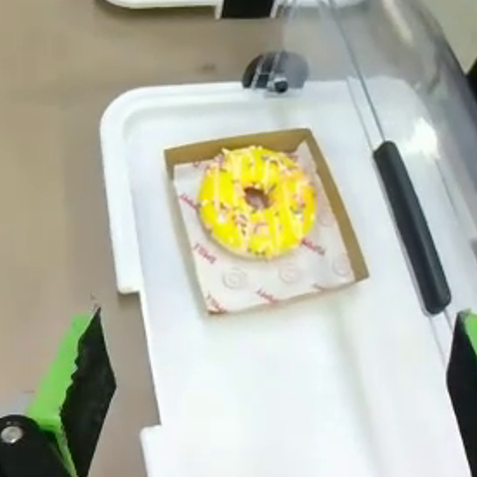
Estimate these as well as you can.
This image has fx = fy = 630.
the yellow donut at [255, 191] width across - 91 millimetres.
the yellow donut at [255, 191] camera depth - 503 millimetres.
